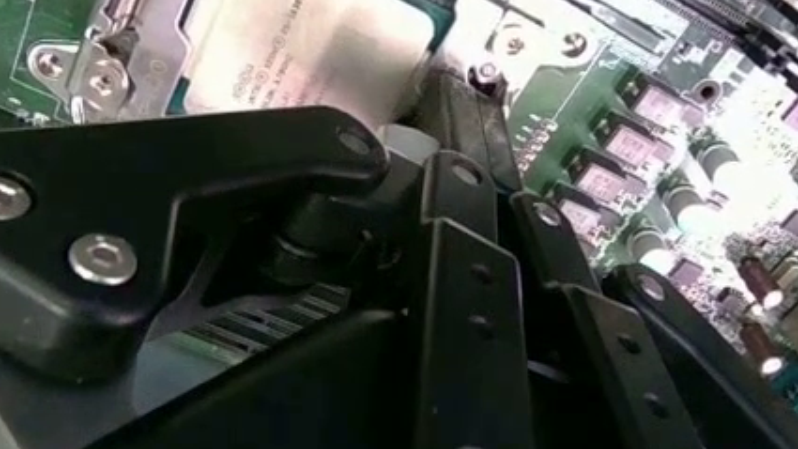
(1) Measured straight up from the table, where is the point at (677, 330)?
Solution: It's 2.0 inches up.
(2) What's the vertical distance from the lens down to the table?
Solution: The camera is at 5.5 inches.
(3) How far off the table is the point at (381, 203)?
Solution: It's 1.7 inches up.
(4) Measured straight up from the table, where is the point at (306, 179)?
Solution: It's 2.0 inches up.
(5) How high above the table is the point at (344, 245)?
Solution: It's 1.8 inches up.
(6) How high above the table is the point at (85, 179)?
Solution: It's 2.8 inches up.
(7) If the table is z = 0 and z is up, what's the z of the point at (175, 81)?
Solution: It's 0.0 inches up.
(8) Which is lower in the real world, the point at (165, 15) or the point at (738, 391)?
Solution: The point at (165, 15) is lower.
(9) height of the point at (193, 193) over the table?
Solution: It's 2.5 inches up.
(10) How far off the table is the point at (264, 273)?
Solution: Its height is 2.0 inches.
